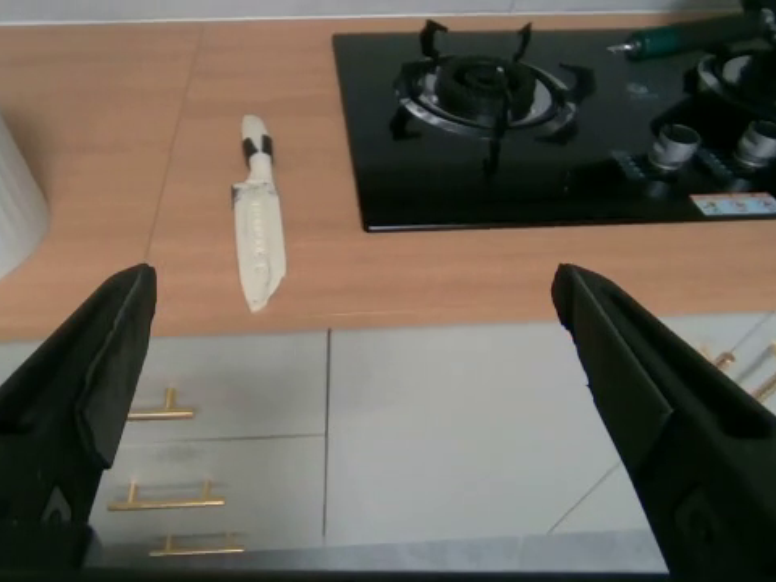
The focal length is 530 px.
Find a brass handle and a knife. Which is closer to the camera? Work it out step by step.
Brass handle: at (209, 500), depth ≈ 77.5 cm
Knife: at (254, 194), depth ≈ 49.9 cm
Comparison: 49.9 < 77.5
Closer: knife
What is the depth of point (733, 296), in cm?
46.4
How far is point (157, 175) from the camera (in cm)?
54.4
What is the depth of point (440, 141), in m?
0.586
